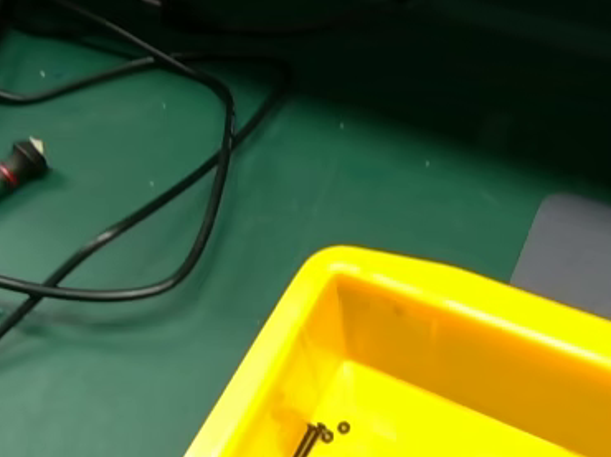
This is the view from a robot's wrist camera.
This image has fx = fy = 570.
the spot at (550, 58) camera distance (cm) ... 35
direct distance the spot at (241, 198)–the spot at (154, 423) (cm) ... 12
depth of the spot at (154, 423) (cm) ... 24
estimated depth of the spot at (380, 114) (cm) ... 34
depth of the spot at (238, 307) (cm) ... 27
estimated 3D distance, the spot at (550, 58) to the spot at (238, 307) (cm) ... 25
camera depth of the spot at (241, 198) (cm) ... 31
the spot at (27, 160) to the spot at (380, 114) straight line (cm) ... 20
